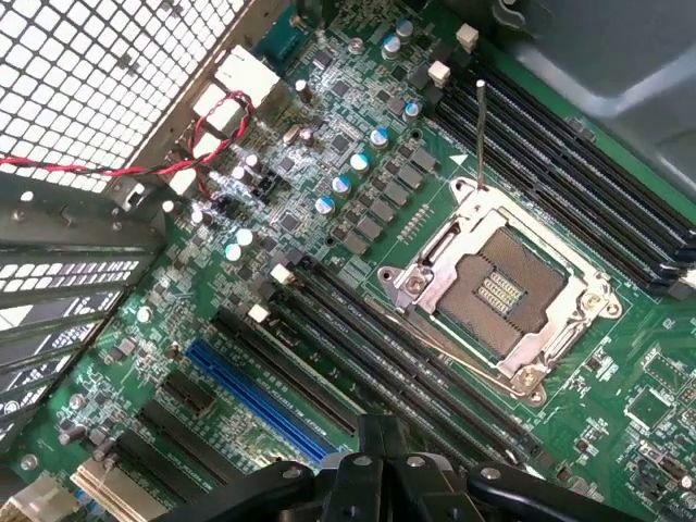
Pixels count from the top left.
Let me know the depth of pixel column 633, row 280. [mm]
Approx. 203 millimetres
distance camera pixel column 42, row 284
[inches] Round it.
Approx. 6 inches
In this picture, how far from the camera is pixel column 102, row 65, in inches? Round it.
Approx. 5 inches
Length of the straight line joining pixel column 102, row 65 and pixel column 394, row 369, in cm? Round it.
Approx. 17 centimetres
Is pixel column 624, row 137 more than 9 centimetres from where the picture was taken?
Yes
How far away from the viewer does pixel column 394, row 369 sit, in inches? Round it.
Approx. 8 inches
